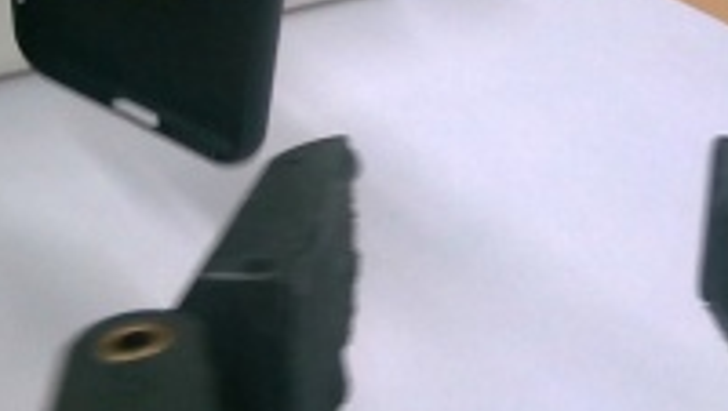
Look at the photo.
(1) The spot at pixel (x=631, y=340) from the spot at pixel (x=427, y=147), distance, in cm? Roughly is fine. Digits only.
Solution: 11
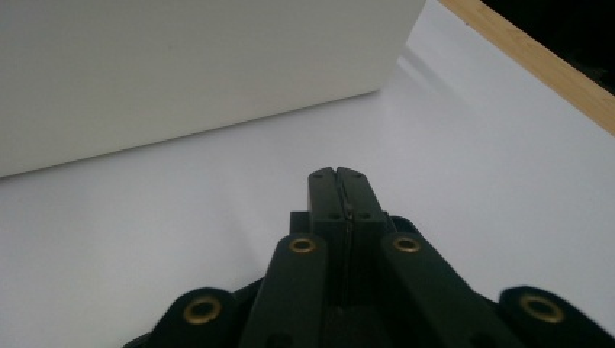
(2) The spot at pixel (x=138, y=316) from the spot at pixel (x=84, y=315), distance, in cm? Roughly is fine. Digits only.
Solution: 2
